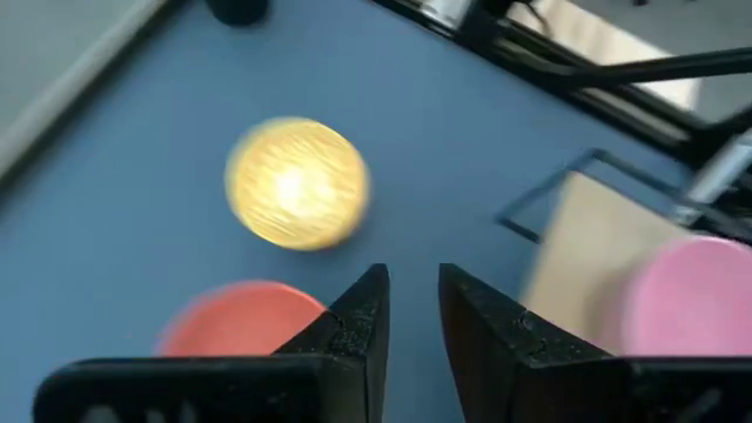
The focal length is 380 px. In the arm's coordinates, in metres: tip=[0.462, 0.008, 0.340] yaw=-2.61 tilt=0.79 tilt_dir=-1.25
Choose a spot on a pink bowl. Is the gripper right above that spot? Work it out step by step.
Pink bowl: at (241, 321)
Going straight down, the gripper lands at: (327, 356)
Error right in the picture ≈ -0.083 m
Error up in the picture ≈ 0.023 m
Picture right, in the arm's axes = (cos(yaw), sin(yaw)) = (cos(-2.61), sin(-2.61)) = (-0.862, -0.507)
Picture up, in the arm's axes = (-sin(yaw), cos(yaw)) = (0.507, -0.862)
Move = error right · picture right + error up · picture up = -0.083 · (-0.862, -0.507) + 0.023 · (0.507, -0.862) = (0.083, 0.022) m
Goal = tip + move = (0.462, 0.008) + (0.083, 0.022) = (0.545, 0.030) m
Length of the move = √(0.083² + 0.022²) = 0.086 m
Lined up (within 0.02 m)? 0.086 ≥ 0.02, so no
